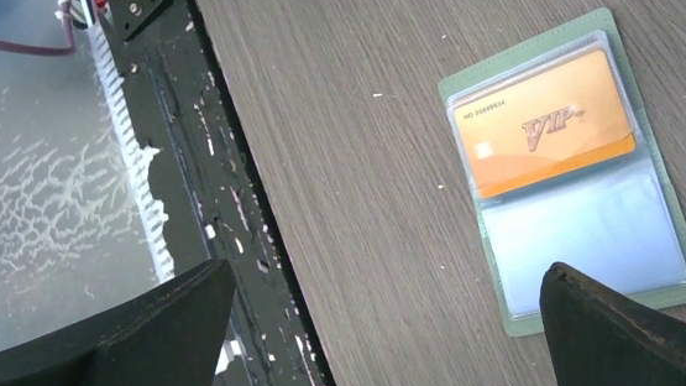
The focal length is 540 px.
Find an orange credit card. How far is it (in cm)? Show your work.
Location: (546, 128)
Opposite edges: (465, 151), (621, 97)
Size in the image = √((621 - 465)² + (151 - 97)²) = 165 px
True size ≈ 8.5 cm
Distance from the camera = focal length × true size / size in the image = 540 × 8.5 / 165 = 27.8 cm
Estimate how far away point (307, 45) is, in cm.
39.0
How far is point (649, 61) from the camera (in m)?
0.276
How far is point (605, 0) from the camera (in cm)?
28.9
